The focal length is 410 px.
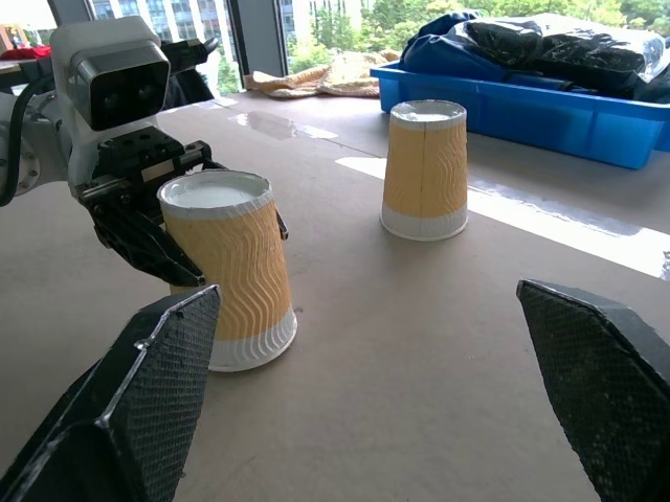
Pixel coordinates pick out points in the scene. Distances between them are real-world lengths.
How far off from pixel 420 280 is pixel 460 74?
1.119ft

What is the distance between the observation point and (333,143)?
50.0 cm

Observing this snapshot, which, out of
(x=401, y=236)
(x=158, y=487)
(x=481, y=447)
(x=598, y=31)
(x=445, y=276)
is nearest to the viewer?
(x=158, y=487)

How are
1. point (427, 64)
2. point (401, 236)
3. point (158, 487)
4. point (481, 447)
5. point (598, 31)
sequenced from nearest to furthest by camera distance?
point (158, 487) → point (481, 447) → point (401, 236) → point (598, 31) → point (427, 64)

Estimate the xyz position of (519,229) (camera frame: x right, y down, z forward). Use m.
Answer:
(0.141, -0.016, 0.305)

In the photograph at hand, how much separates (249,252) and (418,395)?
0.104m

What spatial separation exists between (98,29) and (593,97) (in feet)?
1.313

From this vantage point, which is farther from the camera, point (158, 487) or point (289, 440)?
point (289, 440)

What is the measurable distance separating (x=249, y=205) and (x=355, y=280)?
0.342ft

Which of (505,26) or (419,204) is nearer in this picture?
(419,204)

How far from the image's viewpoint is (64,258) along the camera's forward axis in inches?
12.75

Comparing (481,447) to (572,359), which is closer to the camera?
(572,359)

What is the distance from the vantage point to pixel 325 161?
45.3 cm

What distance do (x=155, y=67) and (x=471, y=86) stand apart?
0.375 metres

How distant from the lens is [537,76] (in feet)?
1.464

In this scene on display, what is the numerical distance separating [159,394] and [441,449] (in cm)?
13.9

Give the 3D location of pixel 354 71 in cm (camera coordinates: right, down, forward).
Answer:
(4.6, -33.1, 76.1)

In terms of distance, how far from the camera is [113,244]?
210 mm

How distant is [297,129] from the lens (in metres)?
0.563

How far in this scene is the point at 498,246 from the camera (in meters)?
0.286

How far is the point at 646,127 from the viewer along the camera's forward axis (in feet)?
1.188

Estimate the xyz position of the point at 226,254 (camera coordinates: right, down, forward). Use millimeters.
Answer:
(-47, 2, 192)

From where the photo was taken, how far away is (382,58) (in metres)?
0.792
